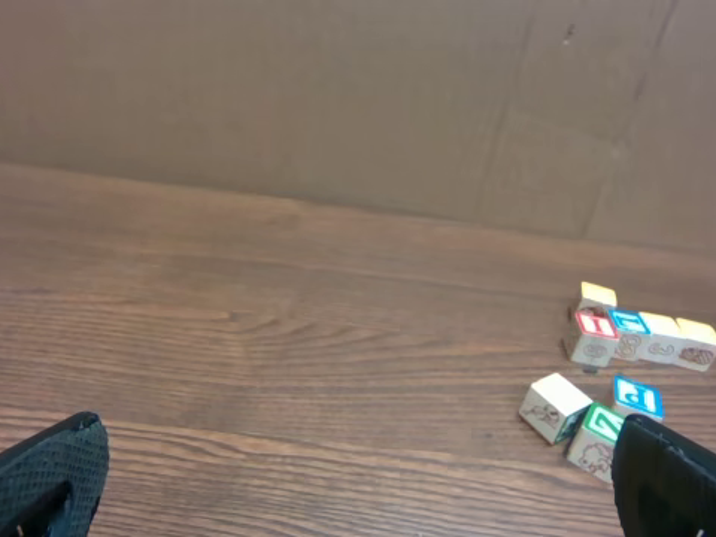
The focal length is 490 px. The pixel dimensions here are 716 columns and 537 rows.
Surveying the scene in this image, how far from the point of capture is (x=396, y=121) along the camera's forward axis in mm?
563

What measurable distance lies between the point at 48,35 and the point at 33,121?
4.24 inches

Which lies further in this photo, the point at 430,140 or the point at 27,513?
the point at 430,140

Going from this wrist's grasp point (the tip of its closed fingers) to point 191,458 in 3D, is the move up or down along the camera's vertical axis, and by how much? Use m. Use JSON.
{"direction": "down", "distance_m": 0.075}

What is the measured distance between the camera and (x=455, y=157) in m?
0.58

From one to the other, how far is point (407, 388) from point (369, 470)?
0.08 m

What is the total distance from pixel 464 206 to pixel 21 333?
480 mm

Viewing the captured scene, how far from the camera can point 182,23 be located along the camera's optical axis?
20.36 inches

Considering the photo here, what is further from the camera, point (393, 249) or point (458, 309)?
point (393, 249)

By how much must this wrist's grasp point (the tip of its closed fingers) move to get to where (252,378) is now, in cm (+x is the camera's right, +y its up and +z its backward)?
(-7.1, -4.2, -24.0)

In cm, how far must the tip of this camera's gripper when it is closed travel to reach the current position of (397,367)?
27.4

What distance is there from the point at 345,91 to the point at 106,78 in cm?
27.5

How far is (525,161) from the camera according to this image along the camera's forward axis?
584 mm

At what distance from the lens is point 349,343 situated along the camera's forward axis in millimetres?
381

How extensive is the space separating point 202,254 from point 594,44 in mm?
466

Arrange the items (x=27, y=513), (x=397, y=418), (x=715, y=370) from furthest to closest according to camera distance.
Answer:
(x=715, y=370) > (x=397, y=418) > (x=27, y=513)

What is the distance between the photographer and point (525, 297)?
480 mm

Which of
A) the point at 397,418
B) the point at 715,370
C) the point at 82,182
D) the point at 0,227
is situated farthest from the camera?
the point at 82,182

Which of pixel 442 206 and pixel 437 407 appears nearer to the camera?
pixel 437 407

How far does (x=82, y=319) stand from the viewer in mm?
361

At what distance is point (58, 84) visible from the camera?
21.88 inches

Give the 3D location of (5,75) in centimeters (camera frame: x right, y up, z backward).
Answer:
(-41.1, 22.5, -55.5)

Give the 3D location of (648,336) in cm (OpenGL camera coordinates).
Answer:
(23.9, -5.6, -39.9)

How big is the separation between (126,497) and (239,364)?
0.11m

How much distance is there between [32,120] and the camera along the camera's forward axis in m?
0.58

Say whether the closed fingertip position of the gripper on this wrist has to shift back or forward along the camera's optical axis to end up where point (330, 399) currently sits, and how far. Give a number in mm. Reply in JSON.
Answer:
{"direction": "forward", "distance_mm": 233}

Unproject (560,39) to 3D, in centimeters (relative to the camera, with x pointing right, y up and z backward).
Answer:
(21.5, 24.4, -51.6)
